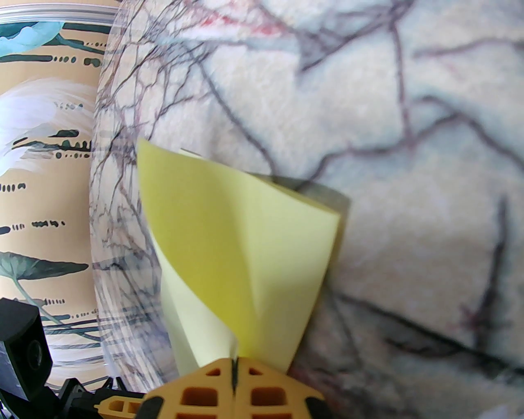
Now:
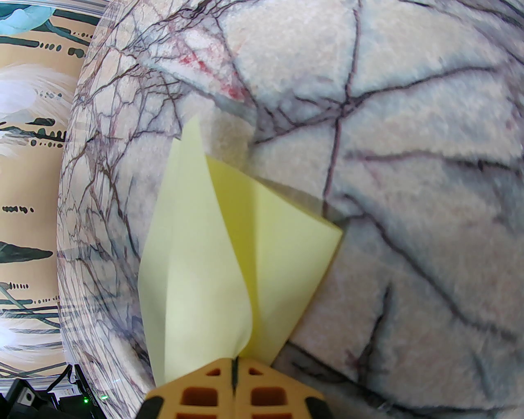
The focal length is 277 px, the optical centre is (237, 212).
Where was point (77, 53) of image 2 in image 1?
[94, 63]
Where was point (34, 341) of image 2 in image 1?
[74, 356]
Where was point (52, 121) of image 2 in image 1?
[76, 132]
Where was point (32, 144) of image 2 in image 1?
[58, 156]
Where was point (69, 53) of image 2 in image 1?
[85, 63]
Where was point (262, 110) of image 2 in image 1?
[303, 36]
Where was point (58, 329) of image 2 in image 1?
[98, 342]
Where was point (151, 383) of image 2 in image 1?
hidden
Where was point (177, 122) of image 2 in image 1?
[207, 81]
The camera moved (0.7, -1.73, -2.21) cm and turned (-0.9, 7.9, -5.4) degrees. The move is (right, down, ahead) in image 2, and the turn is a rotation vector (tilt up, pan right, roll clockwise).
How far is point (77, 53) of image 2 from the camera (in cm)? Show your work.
In image 1: (94, 63)
Lens distortion: too large to triangulate
Depth by eye ≈ 44.3 cm
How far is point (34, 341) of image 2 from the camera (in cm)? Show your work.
In image 1: (74, 356)
Lens distortion: too large to triangulate
Depth by eye ≈ 50.8 cm
